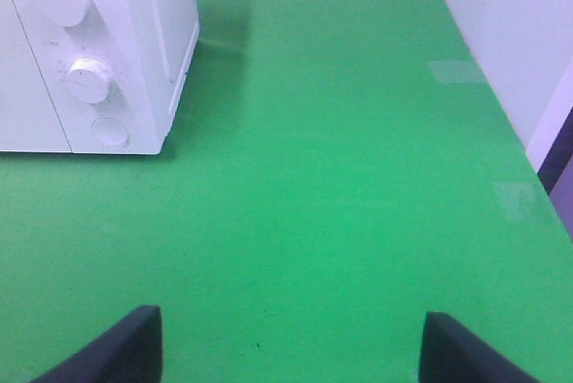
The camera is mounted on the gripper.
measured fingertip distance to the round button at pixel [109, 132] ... 43 cm.
